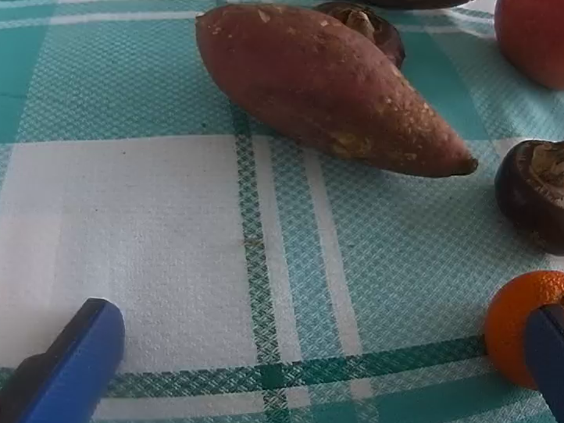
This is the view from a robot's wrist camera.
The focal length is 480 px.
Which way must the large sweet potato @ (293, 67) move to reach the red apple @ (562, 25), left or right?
right

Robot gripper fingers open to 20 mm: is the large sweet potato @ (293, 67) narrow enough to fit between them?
Nope

